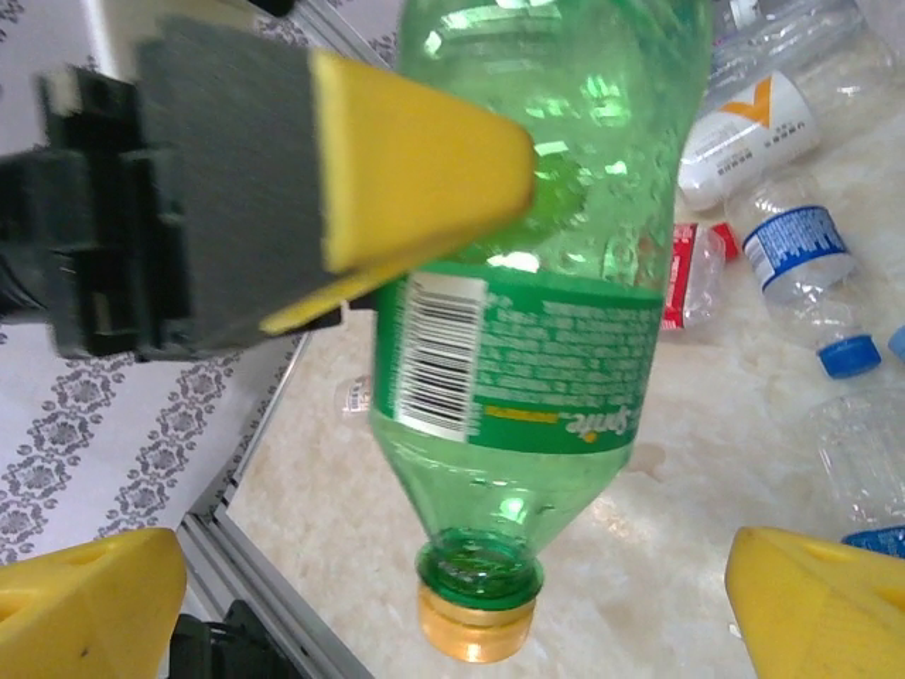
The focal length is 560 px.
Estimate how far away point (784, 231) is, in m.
0.37
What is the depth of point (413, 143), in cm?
9.1
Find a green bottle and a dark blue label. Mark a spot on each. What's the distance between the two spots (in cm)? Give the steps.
Green bottle: at (514, 352), depth ≈ 10.0 cm
Dark blue label: at (796, 236), depth ≈ 36.8 cm
Gap in the image plane ≈ 23.1 cm
Depth gap = 36.8 − 10.0 = 26.8 cm
Distance = √(gap in the image plane² + depth gap²) = √(23.1² + 26.8²) = 35.4 cm
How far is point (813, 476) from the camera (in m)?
0.36
